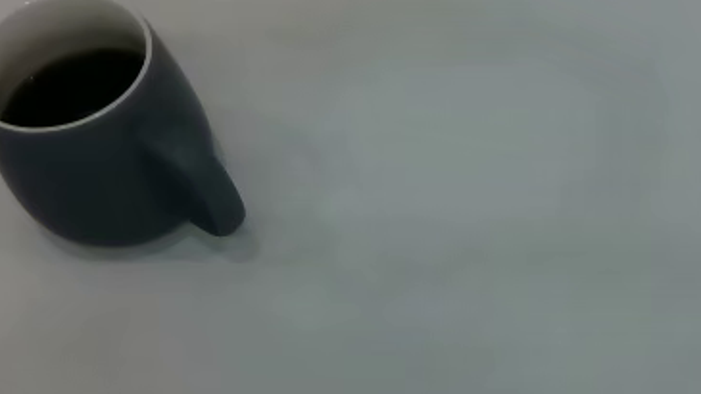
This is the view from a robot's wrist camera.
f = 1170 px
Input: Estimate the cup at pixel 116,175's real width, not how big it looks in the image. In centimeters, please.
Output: 9.0 centimeters.
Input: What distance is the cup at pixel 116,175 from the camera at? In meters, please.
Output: 0.510 meters.
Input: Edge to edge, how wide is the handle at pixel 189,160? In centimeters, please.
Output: 2.3 centimeters.
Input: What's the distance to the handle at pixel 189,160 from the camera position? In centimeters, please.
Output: 51.6 centimeters.
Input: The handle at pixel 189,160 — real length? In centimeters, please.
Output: 5.6 centimeters.
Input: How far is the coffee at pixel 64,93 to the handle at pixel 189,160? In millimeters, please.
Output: 76 millimeters.
